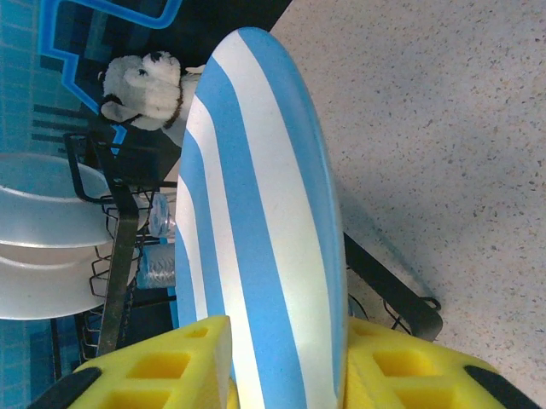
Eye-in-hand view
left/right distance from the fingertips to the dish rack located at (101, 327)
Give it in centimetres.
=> 17.7 centimetres to the left
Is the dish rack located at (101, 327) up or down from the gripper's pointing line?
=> down
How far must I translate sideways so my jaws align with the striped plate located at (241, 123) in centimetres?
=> 1.4 centimetres to the left
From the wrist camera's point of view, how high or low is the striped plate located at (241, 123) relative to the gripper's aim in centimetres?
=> 4.4 centimetres up
